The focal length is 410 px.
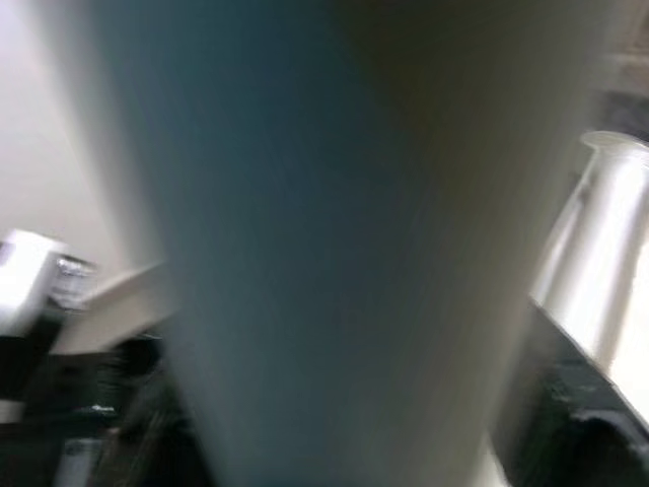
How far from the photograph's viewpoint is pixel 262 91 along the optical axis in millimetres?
64

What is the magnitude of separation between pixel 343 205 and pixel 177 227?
3.5cm

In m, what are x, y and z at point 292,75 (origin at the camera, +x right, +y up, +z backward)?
(-0.005, 0.025, -0.062)

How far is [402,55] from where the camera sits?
61mm

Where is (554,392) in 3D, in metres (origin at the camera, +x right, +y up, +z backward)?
(0.038, -0.026, -0.066)

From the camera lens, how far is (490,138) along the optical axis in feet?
0.21

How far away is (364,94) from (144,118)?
0.04 meters

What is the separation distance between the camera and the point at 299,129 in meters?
0.07

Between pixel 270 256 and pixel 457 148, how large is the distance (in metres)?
0.04

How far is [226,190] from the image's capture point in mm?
74

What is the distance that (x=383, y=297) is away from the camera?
73mm

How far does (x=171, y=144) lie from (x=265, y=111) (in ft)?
0.07

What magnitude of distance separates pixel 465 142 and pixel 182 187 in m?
0.05

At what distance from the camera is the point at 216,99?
6.7 cm

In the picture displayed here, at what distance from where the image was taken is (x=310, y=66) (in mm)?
61

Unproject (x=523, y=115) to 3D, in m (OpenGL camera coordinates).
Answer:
(0.031, 0.019, -0.063)

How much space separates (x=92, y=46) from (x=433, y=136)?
0.161ft

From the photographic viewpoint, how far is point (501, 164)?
0.07 m
